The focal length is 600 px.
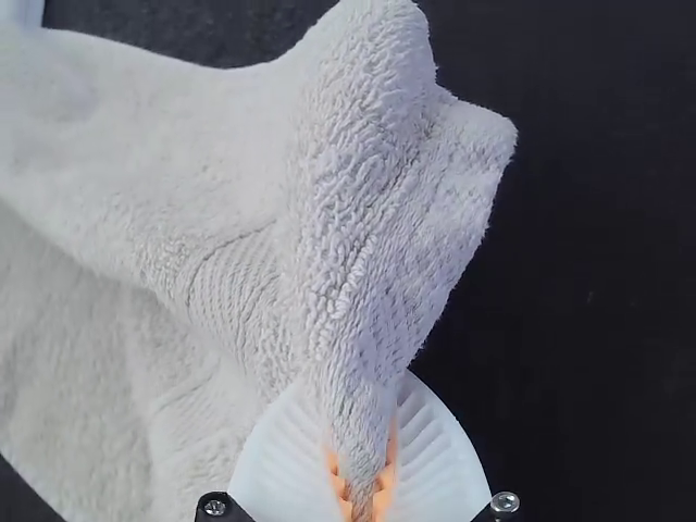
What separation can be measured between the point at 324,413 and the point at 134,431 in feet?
0.391

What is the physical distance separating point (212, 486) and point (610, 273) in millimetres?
150

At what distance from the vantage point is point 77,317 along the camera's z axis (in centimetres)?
22.7

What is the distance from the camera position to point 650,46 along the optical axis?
19.8 centimetres

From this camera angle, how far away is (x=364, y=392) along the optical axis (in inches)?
4.78

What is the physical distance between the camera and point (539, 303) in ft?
0.604

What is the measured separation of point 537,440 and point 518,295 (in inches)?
1.87

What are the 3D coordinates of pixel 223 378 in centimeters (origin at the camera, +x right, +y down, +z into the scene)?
(-4.4, 3.5, 19.4)

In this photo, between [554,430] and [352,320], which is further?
[554,430]

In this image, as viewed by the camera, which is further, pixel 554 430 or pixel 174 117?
pixel 174 117

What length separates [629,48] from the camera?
0.201 metres

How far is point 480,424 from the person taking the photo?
178 mm

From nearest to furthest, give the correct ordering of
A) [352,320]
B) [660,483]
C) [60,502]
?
[352,320]
[660,483]
[60,502]

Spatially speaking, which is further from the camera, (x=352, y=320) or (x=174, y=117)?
(x=174, y=117)

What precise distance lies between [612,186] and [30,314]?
0.804ft

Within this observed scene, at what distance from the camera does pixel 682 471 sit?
0.156 metres

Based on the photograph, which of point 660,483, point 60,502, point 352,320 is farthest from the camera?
point 60,502

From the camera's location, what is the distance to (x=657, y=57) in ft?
0.644

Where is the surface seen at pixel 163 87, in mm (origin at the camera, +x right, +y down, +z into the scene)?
(-85, -83, 242)

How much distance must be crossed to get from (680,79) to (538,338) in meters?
0.121

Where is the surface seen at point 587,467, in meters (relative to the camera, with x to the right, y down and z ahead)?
(0.072, 0.060, 0.165)

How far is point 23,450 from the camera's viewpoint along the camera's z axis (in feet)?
0.707

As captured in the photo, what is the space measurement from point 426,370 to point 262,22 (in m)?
0.170
